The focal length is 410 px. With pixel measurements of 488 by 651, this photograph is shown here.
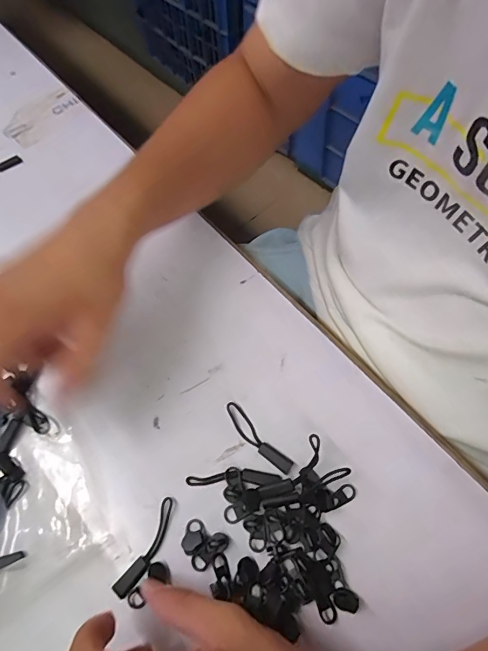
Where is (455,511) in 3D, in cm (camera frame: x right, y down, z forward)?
(13.0, 11.5, 25.3)

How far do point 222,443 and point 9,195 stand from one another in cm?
32.9

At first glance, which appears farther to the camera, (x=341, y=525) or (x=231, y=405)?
(x=231, y=405)

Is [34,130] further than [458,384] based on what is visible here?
Yes

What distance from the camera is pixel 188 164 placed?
30.2 centimetres

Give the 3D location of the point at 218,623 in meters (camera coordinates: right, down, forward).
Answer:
(-0.012, 0.141, 0.191)

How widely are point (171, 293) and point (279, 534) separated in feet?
0.624

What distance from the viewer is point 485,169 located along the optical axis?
0.238 m

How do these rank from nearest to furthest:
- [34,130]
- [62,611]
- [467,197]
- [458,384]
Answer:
[62,611] < [467,197] < [458,384] < [34,130]

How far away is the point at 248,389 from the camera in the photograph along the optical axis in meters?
0.294

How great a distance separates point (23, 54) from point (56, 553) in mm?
555

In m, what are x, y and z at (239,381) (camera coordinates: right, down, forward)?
(-0.004, 0.041, 0.298)

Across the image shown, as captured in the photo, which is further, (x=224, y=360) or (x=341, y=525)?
(x=224, y=360)

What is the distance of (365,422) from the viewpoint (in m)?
0.278

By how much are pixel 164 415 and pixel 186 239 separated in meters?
0.142

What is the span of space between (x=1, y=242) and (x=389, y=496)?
0.399 meters

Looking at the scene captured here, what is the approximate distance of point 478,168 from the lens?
9.54 inches

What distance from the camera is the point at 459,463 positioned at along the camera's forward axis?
0.267 metres

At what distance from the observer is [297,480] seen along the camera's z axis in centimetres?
25.6

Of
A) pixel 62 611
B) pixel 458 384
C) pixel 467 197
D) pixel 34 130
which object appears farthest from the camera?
pixel 34 130

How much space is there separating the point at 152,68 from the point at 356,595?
7.651 feet

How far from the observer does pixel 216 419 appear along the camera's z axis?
0.286 metres

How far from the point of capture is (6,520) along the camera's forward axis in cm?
26.2
